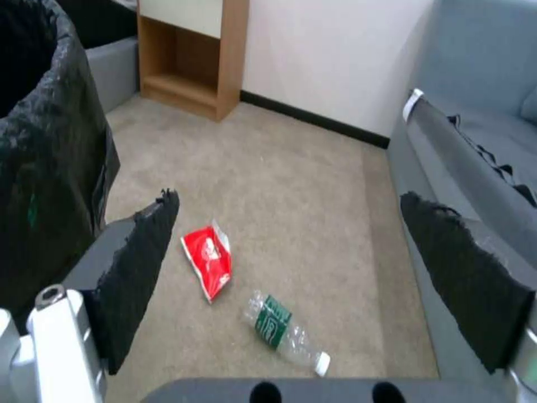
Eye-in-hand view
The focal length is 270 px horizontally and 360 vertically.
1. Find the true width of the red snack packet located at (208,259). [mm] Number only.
87
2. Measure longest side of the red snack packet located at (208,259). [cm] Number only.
14.6
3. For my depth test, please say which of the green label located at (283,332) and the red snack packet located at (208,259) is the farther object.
red snack packet
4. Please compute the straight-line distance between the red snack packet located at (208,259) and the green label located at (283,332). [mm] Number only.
211
